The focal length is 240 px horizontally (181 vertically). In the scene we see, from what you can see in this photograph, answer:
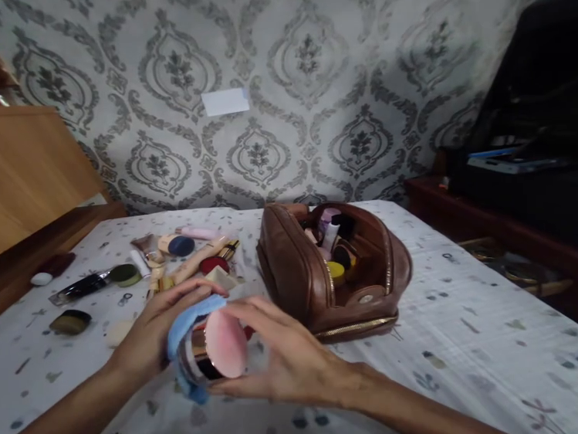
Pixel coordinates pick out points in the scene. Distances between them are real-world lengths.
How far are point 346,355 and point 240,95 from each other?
0.828 m

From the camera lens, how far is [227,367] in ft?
0.626

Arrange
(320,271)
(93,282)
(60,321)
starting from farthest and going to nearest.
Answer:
(93,282)
(60,321)
(320,271)

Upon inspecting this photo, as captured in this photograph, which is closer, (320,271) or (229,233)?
(320,271)

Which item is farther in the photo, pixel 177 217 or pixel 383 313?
pixel 177 217

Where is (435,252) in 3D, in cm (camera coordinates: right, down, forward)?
(29.1, 9.8, 53.3)

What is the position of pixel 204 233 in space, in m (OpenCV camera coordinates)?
(-0.215, 0.054, 0.589)

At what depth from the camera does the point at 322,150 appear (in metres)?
0.859

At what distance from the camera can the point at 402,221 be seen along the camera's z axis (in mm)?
656

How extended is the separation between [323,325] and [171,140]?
791 mm

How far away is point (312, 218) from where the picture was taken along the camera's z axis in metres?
0.526

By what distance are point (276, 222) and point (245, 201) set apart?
55.8cm

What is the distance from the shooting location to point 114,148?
2.421 feet

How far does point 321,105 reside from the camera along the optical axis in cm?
77.3

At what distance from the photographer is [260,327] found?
0.211 metres

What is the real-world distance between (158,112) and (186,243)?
0.542 m

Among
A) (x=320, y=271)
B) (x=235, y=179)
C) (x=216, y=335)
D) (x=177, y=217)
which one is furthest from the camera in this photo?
(x=235, y=179)

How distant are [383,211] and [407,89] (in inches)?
19.75

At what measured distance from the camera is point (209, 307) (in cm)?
21.6

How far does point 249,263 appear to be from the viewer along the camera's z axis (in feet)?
1.646

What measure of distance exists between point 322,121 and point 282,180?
0.271 meters

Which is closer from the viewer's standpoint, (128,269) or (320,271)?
(320,271)

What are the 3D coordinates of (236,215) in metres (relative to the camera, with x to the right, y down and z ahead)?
(-0.161, -0.006, 0.710)
